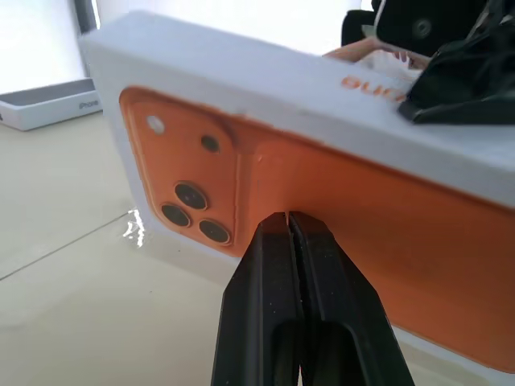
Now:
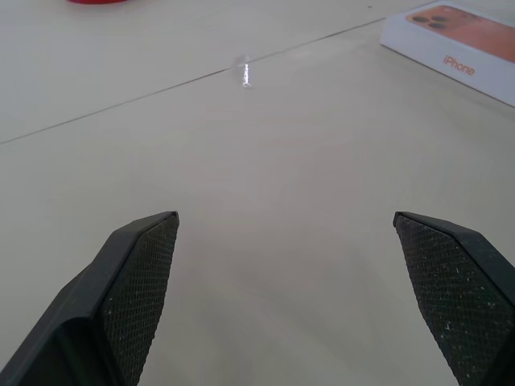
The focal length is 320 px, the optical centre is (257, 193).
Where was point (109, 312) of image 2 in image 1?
on the gripper
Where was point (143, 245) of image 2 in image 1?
on the gripper
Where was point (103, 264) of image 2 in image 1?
on the gripper
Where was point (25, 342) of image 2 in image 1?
on the gripper
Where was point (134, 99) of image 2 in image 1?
out of view
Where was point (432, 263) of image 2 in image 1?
on the gripper
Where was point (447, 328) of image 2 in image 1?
on the gripper
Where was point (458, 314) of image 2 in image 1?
on the gripper
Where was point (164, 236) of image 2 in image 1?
on the gripper
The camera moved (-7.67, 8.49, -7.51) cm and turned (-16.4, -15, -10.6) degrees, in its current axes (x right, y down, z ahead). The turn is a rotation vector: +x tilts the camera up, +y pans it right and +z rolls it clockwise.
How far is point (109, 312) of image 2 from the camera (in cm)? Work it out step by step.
Same point in image 1: it moves with the camera, so can't triangulate
Estimated depth ≈ 5.8 cm
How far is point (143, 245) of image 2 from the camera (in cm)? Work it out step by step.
Same point in image 1: it moves with the camera, so can't triangulate
Estimated depth ≈ 7.4 cm
